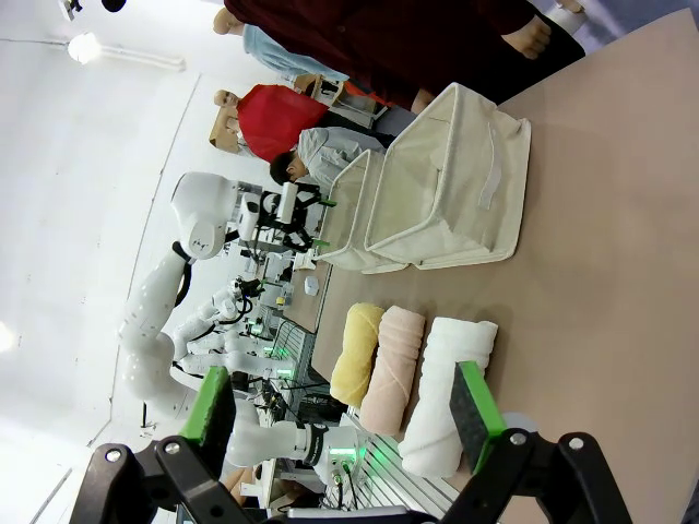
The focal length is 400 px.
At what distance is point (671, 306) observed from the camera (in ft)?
0.87

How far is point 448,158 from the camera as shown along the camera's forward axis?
0.47 m

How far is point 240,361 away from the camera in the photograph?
2294 mm

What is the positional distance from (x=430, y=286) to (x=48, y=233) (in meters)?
5.47

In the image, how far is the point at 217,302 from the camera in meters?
2.10

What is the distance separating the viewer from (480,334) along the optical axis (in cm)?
47.7

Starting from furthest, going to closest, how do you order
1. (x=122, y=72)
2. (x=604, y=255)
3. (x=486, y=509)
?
1. (x=122, y=72)
2. (x=604, y=255)
3. (x=486, y=509)

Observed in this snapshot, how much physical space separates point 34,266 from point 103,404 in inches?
81.92

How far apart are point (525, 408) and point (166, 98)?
570.8cm

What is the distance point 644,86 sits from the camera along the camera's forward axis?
0.32 metres

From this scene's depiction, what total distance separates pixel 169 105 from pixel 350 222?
4977mm

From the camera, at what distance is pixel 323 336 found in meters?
1.24

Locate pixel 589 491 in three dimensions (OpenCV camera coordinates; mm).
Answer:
(54, 50, 68)

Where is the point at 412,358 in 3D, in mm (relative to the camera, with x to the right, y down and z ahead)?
(103, 149, 648)

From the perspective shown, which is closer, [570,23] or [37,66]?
[570,23]

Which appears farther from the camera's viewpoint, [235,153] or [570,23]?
[235,153]

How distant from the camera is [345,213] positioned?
1021 mm

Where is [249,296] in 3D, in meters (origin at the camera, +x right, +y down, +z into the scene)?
(-0.572, 0.152, 2.199)

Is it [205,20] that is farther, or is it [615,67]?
[205,20]

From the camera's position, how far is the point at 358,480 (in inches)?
40.62

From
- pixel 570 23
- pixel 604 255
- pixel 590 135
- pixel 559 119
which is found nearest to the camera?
pixel 604 255

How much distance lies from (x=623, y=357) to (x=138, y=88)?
592.2 centimetres

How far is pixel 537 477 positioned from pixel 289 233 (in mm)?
771
